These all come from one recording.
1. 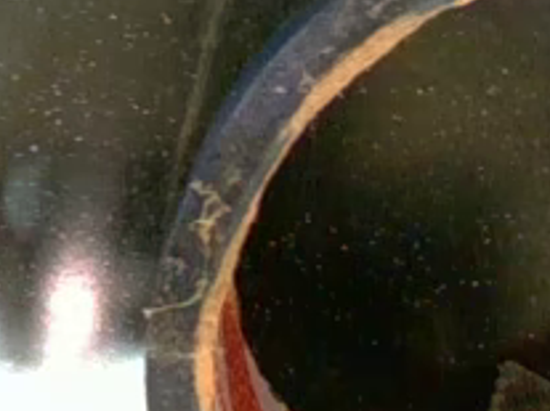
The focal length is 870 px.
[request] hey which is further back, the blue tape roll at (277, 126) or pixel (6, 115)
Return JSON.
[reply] {"answer": "pixel (6, 115)"}
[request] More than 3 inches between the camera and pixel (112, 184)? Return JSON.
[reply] {"answer": true}
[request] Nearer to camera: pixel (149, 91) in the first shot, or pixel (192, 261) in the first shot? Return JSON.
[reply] {"answer": "pixel (192, 261) in the first shot"}
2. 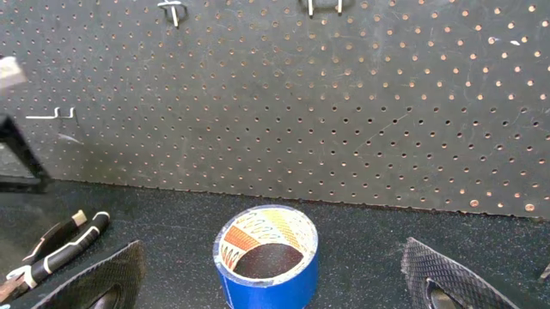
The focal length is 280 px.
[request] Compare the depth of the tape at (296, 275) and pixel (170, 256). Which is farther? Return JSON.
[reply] {"answer": "pixel (170, 256)"}
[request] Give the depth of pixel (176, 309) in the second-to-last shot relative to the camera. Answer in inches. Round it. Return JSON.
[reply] {"answer_in": 3}
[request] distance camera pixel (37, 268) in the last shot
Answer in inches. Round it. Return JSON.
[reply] {"answer_in": 11}
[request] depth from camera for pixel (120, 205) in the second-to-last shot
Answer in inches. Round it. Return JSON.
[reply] {"answer_in": 5}
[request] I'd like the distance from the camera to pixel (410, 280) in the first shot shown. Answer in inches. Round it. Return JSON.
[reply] {"answer_in": 6}
